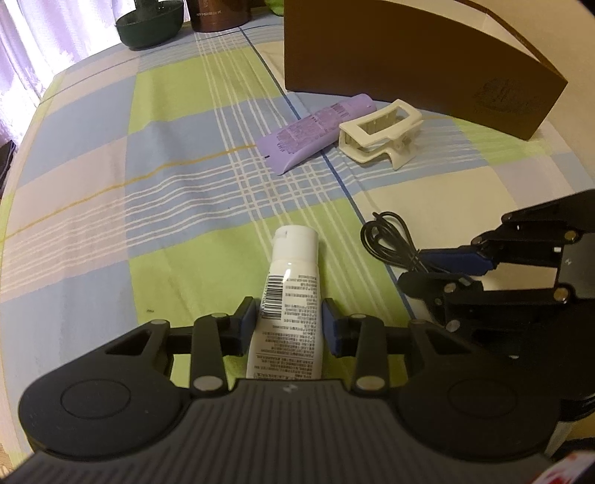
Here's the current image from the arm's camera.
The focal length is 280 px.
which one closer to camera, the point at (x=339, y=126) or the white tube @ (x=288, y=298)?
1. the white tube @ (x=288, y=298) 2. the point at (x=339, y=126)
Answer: 1
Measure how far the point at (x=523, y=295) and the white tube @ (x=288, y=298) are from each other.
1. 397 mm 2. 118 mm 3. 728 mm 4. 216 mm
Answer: 2
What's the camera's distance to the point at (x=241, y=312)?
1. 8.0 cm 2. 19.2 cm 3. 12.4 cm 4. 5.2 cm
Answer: 3
